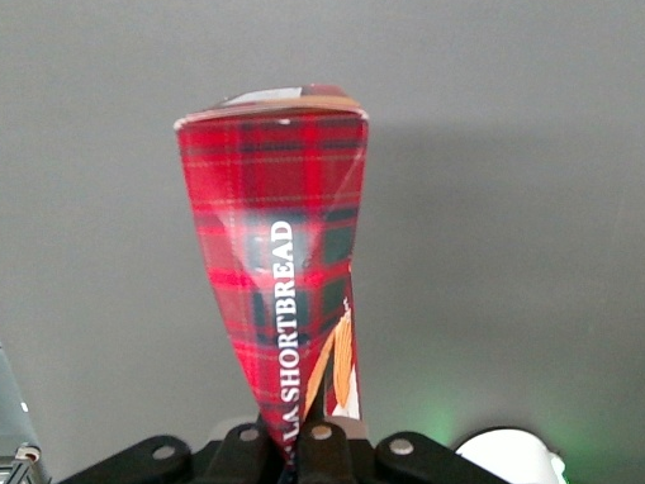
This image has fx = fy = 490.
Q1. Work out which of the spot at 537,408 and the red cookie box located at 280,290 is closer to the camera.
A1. The red cookie box located at 280,290 is closer.

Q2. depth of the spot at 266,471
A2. Close to 10.7 centimeters.

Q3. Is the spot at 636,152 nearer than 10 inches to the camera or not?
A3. No.

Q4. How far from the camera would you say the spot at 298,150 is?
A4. Looks like 10.0 centimeters.

